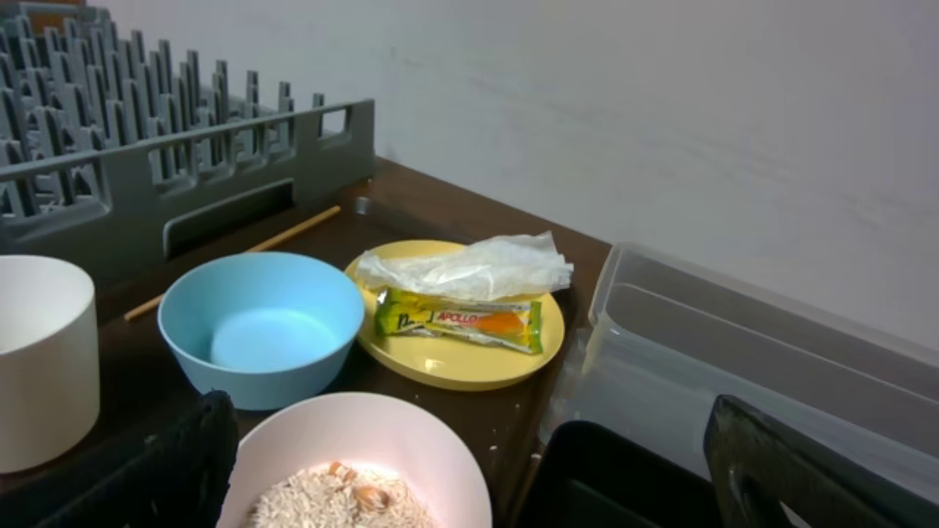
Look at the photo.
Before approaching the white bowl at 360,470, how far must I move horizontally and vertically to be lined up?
5.6 centimeters left, 13.4 centimeters down

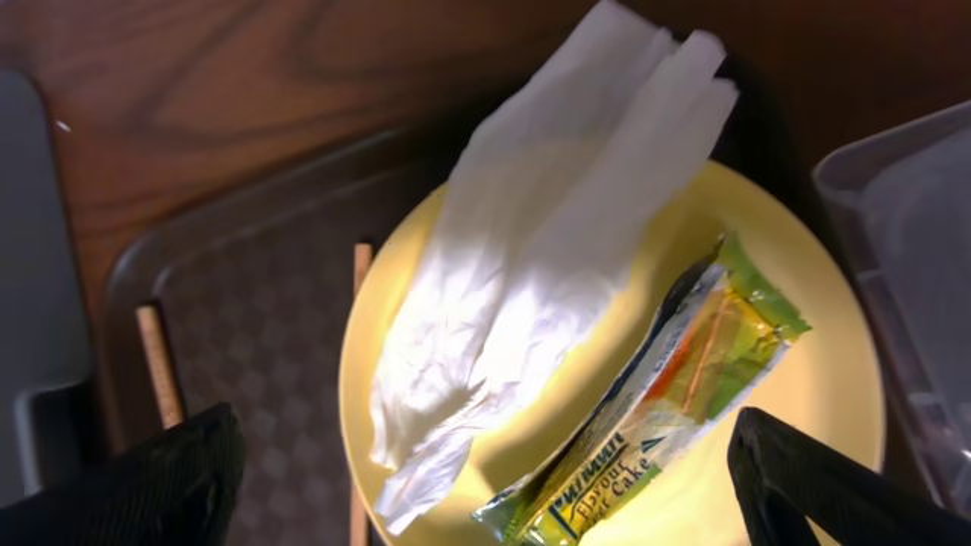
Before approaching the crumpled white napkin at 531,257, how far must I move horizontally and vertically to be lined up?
1.7 centimeters right, 0.3 centimeters up

